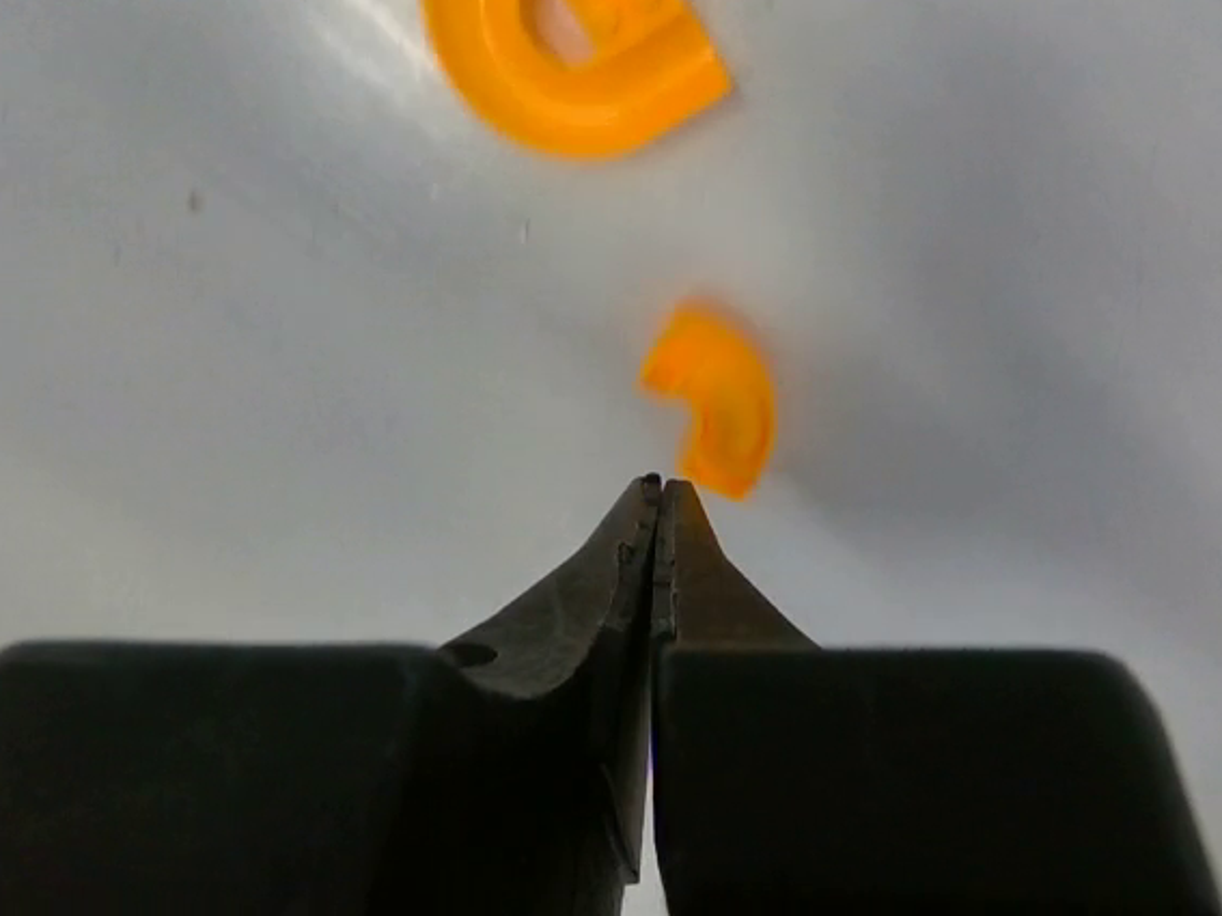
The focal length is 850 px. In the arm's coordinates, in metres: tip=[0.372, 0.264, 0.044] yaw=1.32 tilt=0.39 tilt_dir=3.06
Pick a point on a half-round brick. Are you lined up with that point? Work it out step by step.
Half-round brick: at (570, 16)
Where the gripper would land: (678, 417)
Offset right in the image ≈ -0.015 m
Offset up in the image ≈ 0.077 m
Image right, in the arm's axes = (cos(yaw), sin(yaw)) = (cos(1.32), sin(1.32)) = (0.248, 0.969)
Image up, in the arm's axes = (-sin(yaw), cos(yaw)) = (-0.969, 0.248)
Move = offset right × image right + offset up × image up = -0.015 × (0.248, 0.969) + 0.077 × (-0.969, 0.248) = (-0.078, 0.005) m
Target = tip + move = (0.372, 0.264) + (-0.078, 0.005) = (0.294, 0.269) m
Length of the move = √((-0.078)² + 0.005²) = 0.078 m
Lined up (within 0.02 m)? 0.078 ≥ 0.02, so no
